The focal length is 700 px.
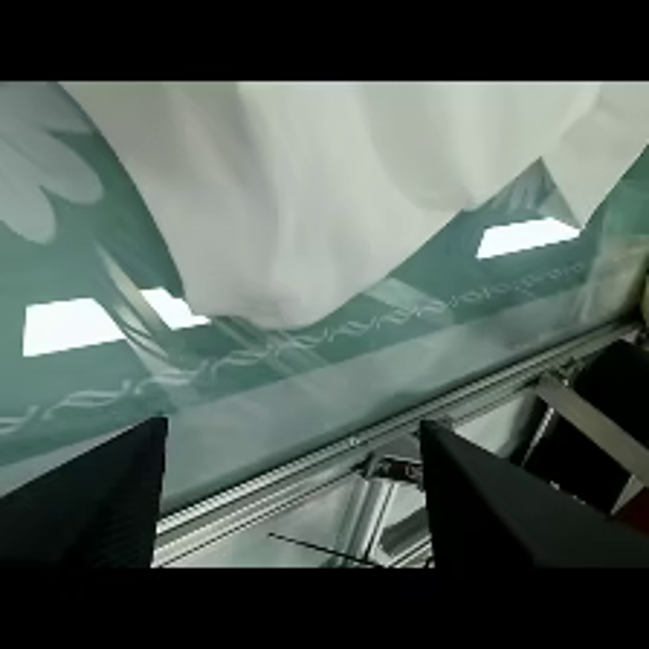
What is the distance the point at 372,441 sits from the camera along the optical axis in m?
0.40

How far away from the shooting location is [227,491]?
336 millimetres

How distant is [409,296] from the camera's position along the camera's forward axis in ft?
1.22

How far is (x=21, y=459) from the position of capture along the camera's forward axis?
244mm

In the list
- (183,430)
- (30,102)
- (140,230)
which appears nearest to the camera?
(30,102)

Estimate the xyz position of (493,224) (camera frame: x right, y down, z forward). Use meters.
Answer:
(0.109, -0.064, 0.397)

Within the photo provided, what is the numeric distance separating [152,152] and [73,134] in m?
0.03

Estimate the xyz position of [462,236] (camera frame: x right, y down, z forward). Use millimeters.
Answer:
(87, -54, 378)

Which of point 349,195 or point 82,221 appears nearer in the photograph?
point 82,221

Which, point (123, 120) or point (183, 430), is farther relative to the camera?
point (183, 430)

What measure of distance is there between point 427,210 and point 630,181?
0.27m

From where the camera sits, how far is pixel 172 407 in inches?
11.19

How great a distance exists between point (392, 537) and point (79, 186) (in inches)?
14.72

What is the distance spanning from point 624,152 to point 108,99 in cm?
28.2

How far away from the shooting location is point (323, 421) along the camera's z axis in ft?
1.21

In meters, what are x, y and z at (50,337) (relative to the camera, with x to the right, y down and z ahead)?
(-0.083, 0.001, 0.229)

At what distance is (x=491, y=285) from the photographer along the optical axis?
43.0 cm

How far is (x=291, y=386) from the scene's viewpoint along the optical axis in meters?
0.33

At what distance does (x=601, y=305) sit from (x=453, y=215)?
312mm

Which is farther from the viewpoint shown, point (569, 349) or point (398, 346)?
point (569, 349)

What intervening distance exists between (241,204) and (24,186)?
0.259 ft

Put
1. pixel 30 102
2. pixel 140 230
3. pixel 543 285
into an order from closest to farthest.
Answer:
pixel 30 102
pixel 140 230
pixel 543 285

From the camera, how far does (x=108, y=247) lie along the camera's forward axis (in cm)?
22.8
